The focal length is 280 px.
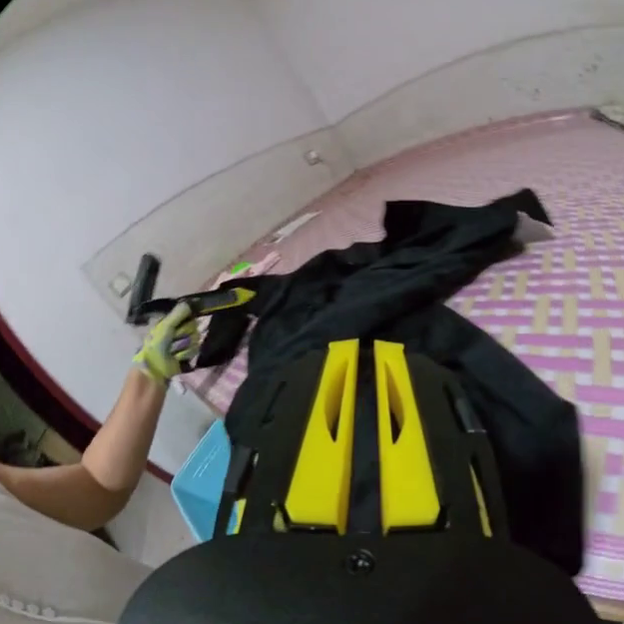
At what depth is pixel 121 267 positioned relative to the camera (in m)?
1.347

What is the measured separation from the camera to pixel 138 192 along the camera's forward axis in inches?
54.28

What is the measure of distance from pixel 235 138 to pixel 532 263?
76.19 inches

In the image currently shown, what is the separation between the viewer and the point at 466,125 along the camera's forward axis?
1.415m

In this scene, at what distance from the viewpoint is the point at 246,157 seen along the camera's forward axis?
1.725 m

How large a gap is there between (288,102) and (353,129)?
55.1 cm

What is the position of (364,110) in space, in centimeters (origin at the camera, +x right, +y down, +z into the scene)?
(31.8, -151.3, 179.2)

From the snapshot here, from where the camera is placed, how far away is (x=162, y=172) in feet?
4.745

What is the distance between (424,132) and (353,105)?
0.589m

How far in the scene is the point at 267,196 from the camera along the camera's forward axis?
182.7cm

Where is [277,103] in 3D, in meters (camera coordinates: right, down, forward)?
(-0.327, -1.542, 1.803)

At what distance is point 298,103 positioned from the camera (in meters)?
1.887

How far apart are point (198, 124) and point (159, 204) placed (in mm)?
581

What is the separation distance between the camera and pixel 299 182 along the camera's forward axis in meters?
1.940

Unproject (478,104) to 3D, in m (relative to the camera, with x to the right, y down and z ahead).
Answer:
(0.936, -1.330, 1.271)

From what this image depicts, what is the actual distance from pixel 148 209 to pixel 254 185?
682mm

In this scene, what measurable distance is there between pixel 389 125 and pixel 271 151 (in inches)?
33.99

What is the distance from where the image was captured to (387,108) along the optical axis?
5.498ft
